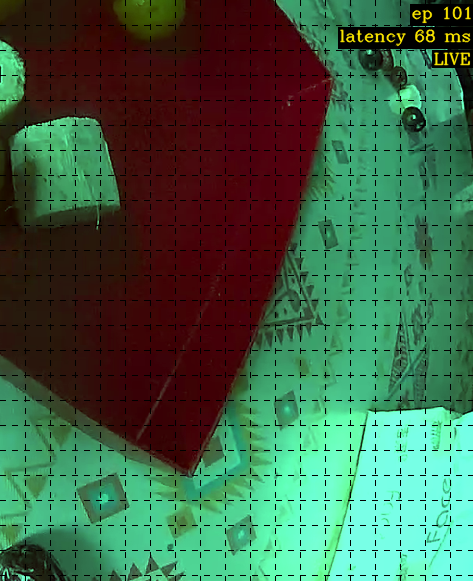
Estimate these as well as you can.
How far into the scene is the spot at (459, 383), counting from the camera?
Roughly 49.4 cm from the viewpoint.

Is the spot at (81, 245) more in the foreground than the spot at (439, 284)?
Yes.

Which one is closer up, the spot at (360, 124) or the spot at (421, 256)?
That's the spot at (360, 124).

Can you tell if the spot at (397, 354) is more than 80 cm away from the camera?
No.

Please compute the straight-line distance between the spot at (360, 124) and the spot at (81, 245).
It comes to 28.1 cm.

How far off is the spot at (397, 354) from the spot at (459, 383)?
Roughly 19.3 cm in a straight line.

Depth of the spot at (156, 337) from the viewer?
18.6 cm, roughly.

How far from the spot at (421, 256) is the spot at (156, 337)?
My estimate is 31.8 cm.

